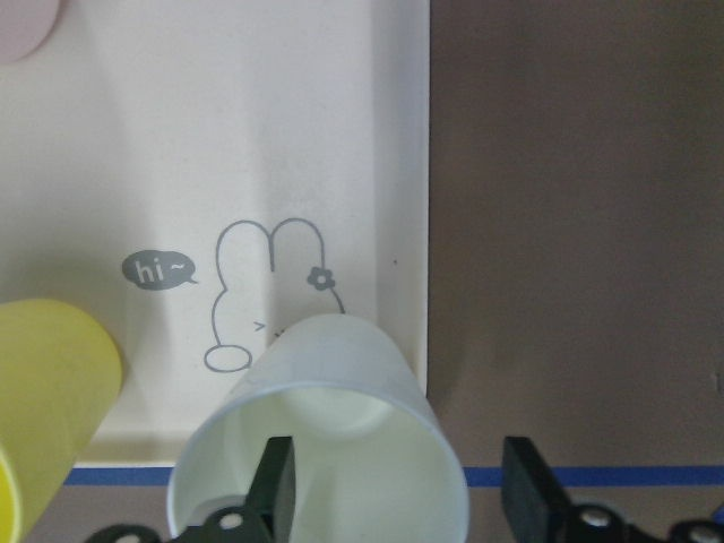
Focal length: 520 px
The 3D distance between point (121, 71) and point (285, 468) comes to 14.8 centimetres.
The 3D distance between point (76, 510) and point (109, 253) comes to 12.2 centimetres.
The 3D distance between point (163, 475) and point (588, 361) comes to 18.8 centimetres.
